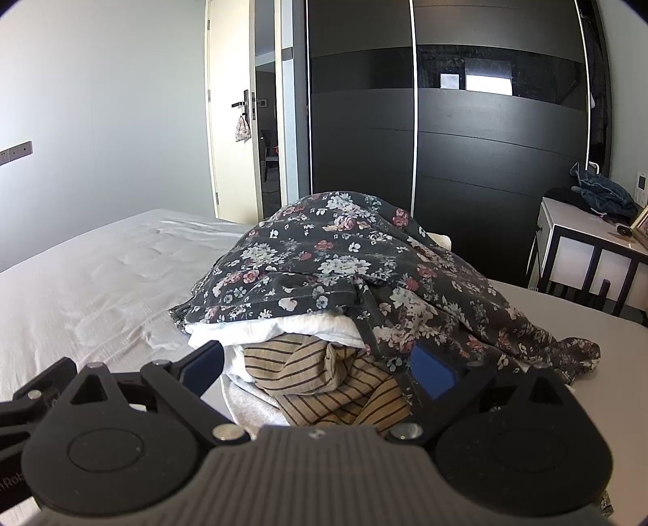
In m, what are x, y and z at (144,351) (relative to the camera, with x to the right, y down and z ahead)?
(-0.293, 0.131, 0.439)

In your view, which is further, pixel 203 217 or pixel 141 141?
pixel 141 141

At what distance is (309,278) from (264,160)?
6.516 feet

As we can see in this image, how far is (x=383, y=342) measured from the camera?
0.895 ft

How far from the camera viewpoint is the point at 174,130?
213.2cm

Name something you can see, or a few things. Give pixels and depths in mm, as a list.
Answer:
- black sliding wardrobe (466, 141): 1324 mm
- tan striped garment (324, 379): 285 mm
- bed (81, 283): 644 mm
- white garment (291, 327): 304 mm
- cream door (230, 121): 2065 mm
- dark floral garment (332, 262): 356 mm

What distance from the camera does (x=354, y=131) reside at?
1.724 m

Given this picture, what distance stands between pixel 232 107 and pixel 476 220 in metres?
1.814

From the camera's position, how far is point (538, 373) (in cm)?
7.0

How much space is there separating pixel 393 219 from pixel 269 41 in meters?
2.114

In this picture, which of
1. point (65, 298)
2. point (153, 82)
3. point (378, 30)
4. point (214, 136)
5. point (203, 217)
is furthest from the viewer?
point (214, 136)

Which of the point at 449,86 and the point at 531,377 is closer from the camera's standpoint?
the point at 531,377

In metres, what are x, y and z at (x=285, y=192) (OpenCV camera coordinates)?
(-0.242, -0.592, 2.164)

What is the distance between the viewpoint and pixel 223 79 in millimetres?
1973

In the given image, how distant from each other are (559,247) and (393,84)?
1.333 metres

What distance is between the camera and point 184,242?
88.8 cm

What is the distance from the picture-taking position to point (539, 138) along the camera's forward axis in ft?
3.480

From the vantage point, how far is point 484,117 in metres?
1.207
